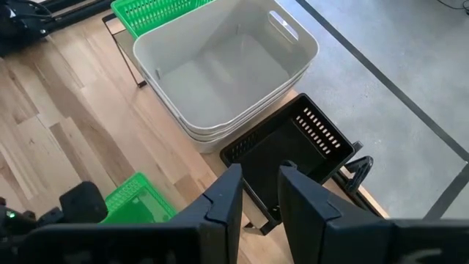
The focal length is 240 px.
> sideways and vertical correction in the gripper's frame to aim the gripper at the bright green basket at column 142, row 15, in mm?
Go 173 millimeters to the left and 102 millimeters up.
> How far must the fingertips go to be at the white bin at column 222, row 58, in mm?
About 295 millimeters.
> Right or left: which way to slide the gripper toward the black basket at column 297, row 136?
That's right.
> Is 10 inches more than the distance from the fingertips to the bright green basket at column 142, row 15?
nope
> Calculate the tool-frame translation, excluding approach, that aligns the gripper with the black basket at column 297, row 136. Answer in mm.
The in-plane displacement from the gripper axis to the black basket at column 297, row 136 amounts to 81 millimeters to the right and 80 millimeters down.
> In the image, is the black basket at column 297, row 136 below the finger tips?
Nope.
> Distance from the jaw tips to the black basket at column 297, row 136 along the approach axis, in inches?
About 10.0 inches.
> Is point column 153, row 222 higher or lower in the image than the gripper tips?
Point column 153, row 222 is lower in the image.
